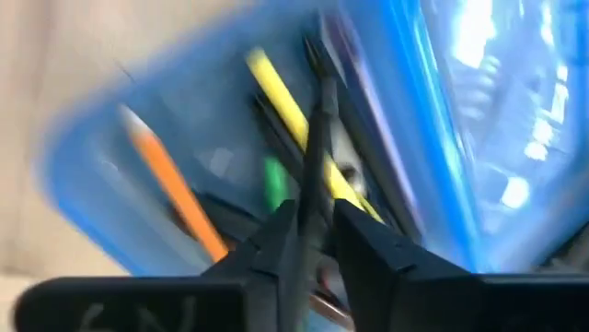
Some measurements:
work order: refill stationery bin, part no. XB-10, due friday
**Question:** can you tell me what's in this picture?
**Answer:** it's a blurry close view of a black gripper over an open blue container holding pencils, pens and other thin items.

**Question:** Estimate depth: the surface at <257, 132>. [centimeters]
**Answer:** About 14.8cm.

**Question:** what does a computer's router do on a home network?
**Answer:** directs traffic between devices and the internet

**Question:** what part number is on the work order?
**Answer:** XB-10

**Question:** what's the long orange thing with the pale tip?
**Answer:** it looks like an orange pencil.

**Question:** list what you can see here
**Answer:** blue container, pencils, pens, black gripper, clear shiny plastic

